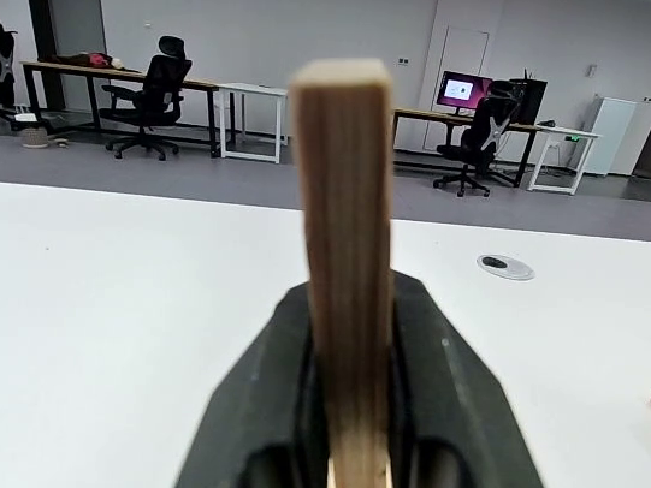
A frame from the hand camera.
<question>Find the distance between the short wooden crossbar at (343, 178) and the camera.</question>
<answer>5.3 centimeters</answer>
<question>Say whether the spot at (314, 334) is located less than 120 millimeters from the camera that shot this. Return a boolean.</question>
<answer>true</answer>
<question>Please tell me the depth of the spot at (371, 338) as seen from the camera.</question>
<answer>6.1 centimeters</answer>
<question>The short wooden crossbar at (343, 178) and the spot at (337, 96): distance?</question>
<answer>1.1 centimeters</answer>
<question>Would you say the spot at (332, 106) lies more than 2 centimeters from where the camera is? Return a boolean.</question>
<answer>true</answer>
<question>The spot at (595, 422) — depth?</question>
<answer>21.9 centimeters</answer>
